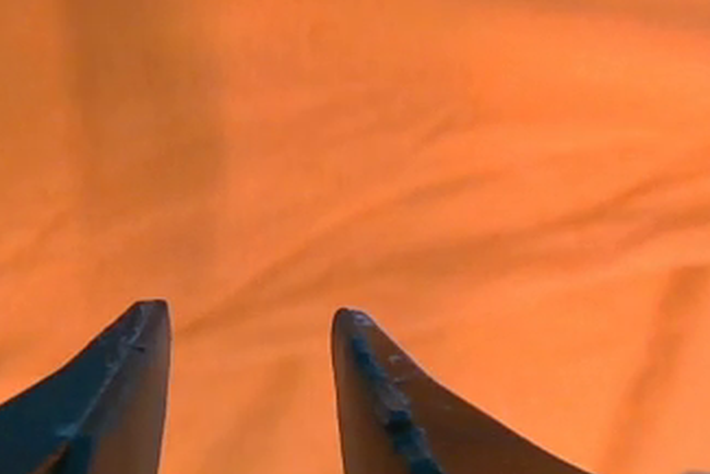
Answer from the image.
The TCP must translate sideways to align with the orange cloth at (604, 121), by nine centimetres to the right.
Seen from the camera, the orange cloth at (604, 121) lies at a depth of twenty-two centimetres.
